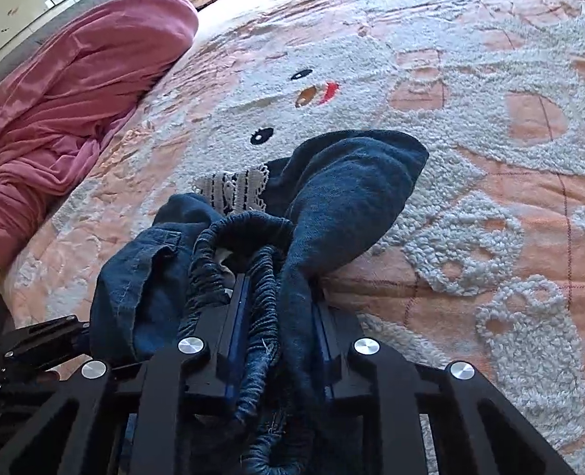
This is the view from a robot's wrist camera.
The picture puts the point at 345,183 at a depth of 5 inches.
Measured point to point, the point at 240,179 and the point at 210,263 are 3 inches apart.
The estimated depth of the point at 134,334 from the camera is 5 inches.
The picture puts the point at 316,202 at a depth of 5 inches.
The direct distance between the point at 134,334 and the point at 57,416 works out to 3 inches.
